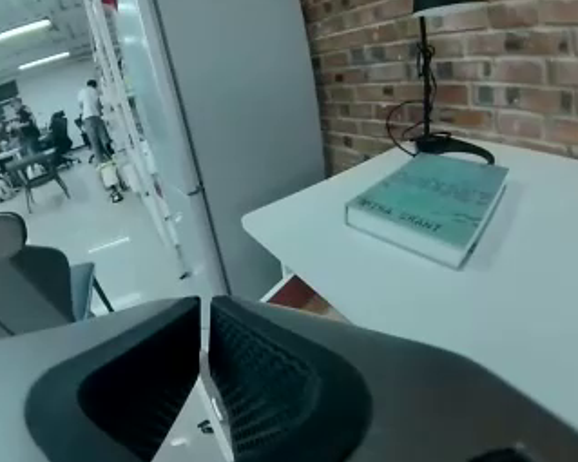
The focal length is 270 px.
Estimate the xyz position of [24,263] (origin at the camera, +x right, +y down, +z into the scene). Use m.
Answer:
(-0.575, 0.113, 0.447)

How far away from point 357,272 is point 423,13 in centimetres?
43.9

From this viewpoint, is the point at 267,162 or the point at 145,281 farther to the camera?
the point at 145,281

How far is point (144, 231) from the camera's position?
1.914 metres

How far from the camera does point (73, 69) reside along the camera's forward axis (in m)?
2.738

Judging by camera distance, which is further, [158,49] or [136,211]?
[136,211]

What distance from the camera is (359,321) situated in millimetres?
297

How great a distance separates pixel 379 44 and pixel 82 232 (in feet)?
8.121

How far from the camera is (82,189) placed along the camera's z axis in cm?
275.2

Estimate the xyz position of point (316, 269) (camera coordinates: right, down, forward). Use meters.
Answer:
(0.035, 0.048, 0.367)

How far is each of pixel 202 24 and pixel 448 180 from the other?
0.663 metres

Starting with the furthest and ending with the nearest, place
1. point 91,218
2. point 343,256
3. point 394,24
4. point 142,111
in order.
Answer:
point 91,218 > point 142,111 > point 394,24 > point 343,256

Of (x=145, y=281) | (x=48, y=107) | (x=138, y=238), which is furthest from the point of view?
(x=48, y=107)

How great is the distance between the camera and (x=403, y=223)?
357 millimetres

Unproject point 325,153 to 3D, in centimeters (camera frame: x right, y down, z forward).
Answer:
(15.3, -30.4, 109.4)

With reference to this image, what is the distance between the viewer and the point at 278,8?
0.668 metres

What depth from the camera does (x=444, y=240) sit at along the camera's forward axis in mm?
320

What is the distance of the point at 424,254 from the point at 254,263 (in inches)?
28.34

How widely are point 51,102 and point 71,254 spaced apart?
9.810 feet

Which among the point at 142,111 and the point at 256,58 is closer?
the point at 256,58

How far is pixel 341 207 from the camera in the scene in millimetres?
479

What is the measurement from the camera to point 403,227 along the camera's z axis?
1.161 feet

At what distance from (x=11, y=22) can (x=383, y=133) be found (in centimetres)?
488.9
